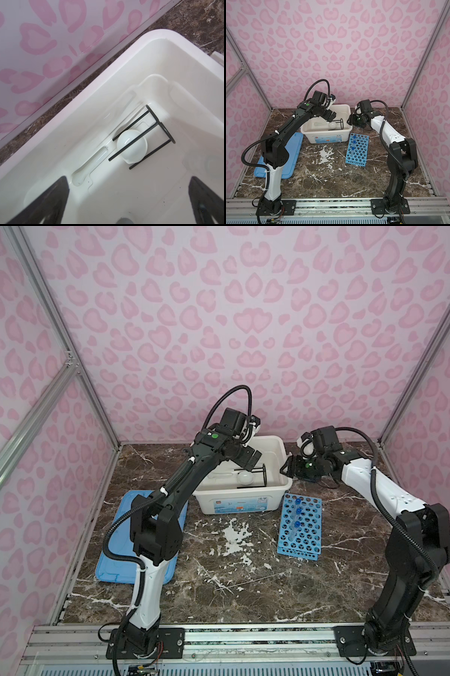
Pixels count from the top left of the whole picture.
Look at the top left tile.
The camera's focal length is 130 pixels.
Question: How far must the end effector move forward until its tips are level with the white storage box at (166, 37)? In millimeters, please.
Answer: About 108mm, forward only.

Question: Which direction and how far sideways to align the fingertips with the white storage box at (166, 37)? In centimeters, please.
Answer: 4.8cm right, roughly.

